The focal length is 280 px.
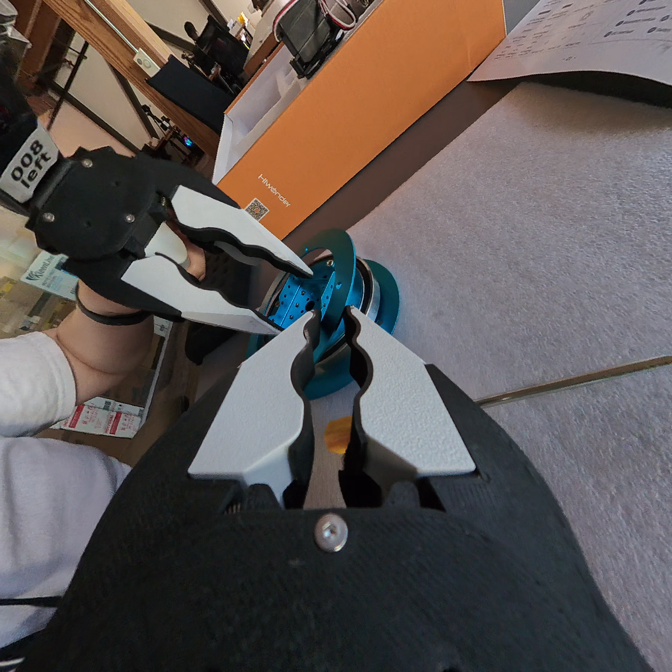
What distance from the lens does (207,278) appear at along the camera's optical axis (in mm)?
371

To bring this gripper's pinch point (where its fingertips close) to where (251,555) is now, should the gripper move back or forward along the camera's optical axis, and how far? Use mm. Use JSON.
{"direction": "back", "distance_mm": 106}

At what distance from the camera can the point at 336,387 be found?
171 millimetres

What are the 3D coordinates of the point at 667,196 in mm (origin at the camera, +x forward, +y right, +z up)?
(117, 138, 58)

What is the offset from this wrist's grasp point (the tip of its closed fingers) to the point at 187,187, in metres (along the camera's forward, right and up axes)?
(0.031, -0.096, 0.084)

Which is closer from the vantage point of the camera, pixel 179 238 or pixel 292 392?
pixel 292 392

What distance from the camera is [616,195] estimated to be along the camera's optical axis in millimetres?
130

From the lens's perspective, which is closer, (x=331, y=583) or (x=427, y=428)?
(x=331, y=583)

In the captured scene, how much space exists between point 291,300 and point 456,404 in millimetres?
150

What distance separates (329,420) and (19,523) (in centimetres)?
25.6

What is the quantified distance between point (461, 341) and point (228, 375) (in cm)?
11.3

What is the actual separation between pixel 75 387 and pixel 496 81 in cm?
52.5

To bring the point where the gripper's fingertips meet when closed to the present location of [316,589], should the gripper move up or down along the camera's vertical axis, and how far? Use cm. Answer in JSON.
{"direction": "down", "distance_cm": 5.2}

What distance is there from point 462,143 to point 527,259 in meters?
0.124

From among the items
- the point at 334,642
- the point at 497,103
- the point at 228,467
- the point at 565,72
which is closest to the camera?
the point at 334,642

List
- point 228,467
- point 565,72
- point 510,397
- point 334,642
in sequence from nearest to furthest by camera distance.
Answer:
point 334,642
point 228,467
point 510,397
point 565,72

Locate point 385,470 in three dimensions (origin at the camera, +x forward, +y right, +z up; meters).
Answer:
(0.069, 0.012, -0.033)

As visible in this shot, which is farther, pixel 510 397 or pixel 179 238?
pixel 179 238

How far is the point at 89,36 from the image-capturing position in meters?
1.698

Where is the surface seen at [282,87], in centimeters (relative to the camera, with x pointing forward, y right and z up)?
(37.0, -7.0, 32.6)

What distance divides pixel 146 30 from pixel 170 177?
271.4 cm

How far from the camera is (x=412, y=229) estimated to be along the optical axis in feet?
0.666

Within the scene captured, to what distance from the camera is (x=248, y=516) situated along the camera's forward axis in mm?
52

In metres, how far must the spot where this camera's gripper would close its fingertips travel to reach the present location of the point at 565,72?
0.197

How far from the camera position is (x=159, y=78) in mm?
1459

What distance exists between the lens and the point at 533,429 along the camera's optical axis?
0.364 feet

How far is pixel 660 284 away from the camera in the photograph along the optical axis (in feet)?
0.349
